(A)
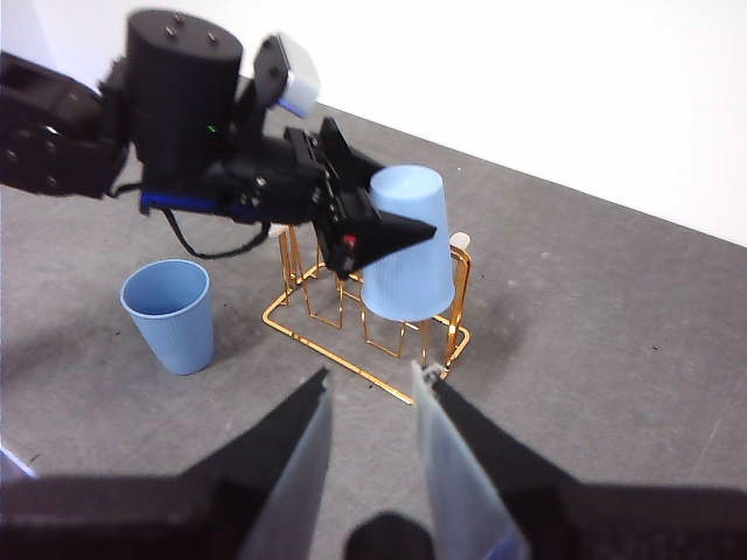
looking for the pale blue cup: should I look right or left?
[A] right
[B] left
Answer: [B]
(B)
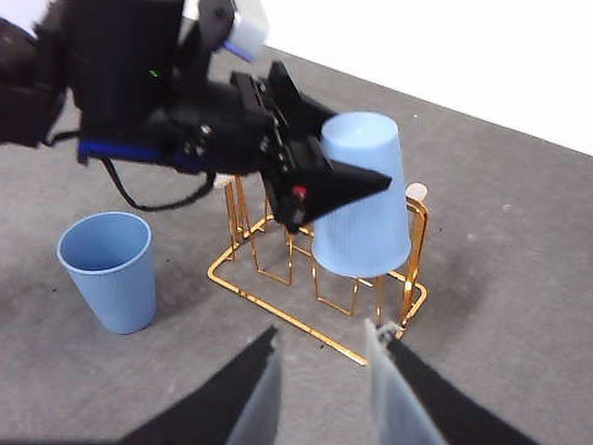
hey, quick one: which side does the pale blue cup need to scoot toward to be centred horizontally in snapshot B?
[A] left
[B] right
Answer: [B]
